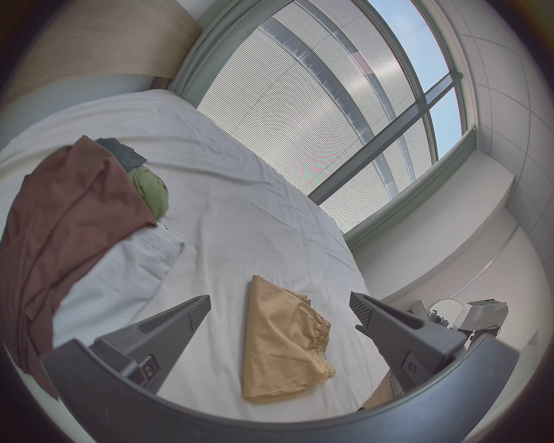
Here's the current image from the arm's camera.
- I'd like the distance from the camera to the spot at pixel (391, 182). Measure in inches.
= 57
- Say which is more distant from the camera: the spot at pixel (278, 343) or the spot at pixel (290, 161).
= spot at pixel (290, 161)
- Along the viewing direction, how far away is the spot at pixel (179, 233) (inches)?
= 11
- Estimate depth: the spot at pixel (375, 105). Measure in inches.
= 39
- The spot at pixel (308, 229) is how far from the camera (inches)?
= 34
